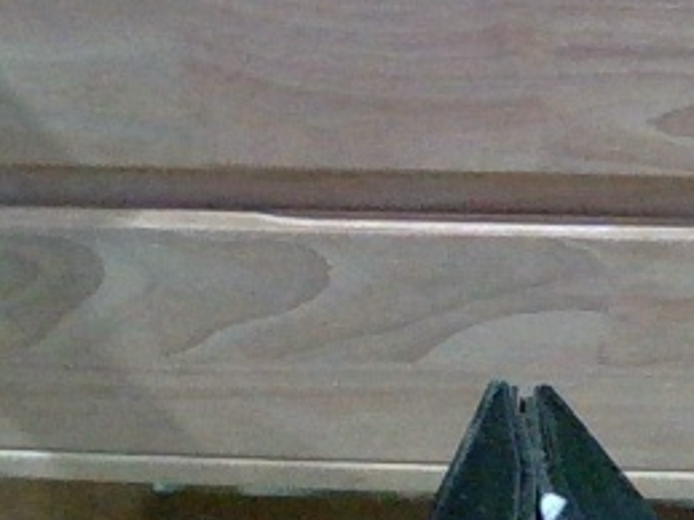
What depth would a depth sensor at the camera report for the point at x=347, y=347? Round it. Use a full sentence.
The z-distance from the camera to the point at x=347, y=347 is 47 centimetres.
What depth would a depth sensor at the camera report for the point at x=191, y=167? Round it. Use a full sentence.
The z-distance from the camera to the point at x=191, y=167 is 43 centimetres.
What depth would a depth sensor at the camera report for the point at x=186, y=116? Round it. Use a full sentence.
The z-distance from the camera to the point at x=186, y=116 is 41 centimetres.
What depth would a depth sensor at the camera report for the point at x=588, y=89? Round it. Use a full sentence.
The z-distance from the camera to the point at x=588, y=89 is 39 centimetres.
